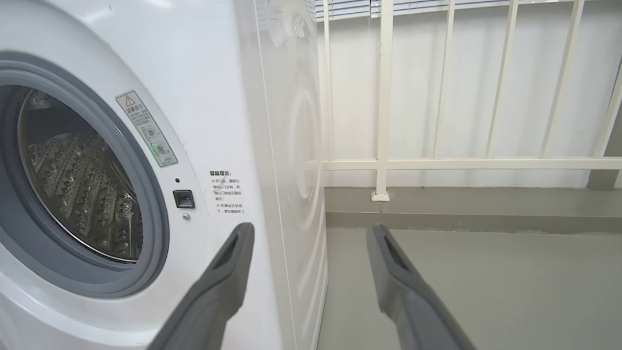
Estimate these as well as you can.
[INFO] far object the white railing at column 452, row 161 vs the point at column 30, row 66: The white railing at column 452, row 161.
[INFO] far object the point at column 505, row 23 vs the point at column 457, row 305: The point at column 505, row 23.
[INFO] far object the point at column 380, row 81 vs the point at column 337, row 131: The point at column 337, row 131.
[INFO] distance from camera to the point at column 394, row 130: 1.165m.
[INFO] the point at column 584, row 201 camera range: 1.111m.
